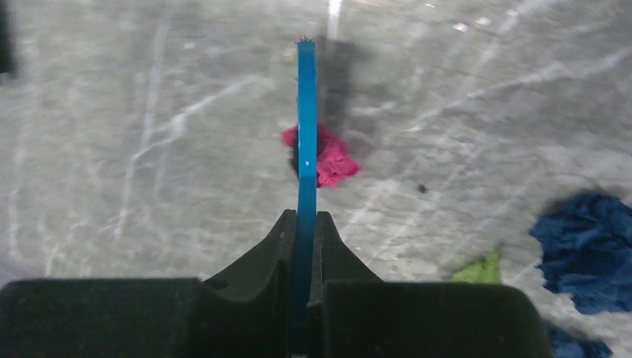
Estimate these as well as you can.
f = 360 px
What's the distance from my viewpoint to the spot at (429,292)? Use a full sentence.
The spot at (429,292) appears at a camera distance of 3.4 cm.
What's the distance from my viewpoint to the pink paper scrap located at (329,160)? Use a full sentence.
The pink paper scrap located at (329,160) appears at a camera distance of 20.7 cm.
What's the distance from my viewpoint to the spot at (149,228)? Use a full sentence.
The spot at (149,228) appears at a camera distance of 33.9 cm.
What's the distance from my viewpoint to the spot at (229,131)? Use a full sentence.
The spot at (229,131) appears at a camera distance of 26.0 cm.
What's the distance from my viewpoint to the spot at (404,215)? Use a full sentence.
The spot at (404,215) appears at a camera distance of 23.6 cm.
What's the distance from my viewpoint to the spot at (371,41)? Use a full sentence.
The spot at (371,41) appears at a camera distance of 19.8 cm.
